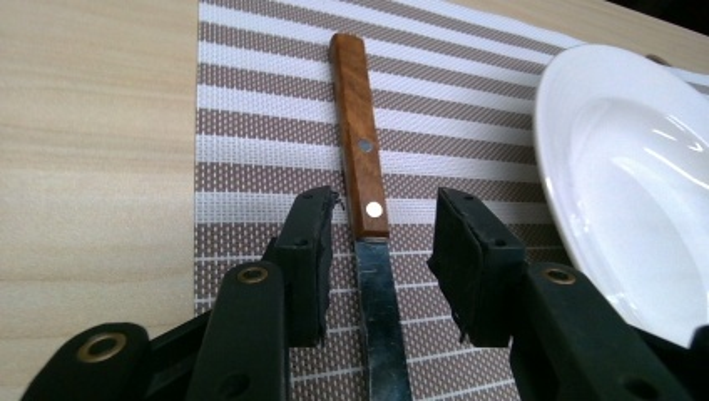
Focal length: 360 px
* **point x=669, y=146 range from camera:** 0.213 m
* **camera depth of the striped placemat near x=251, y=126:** 0.138 m
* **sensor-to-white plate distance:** 0.203 m
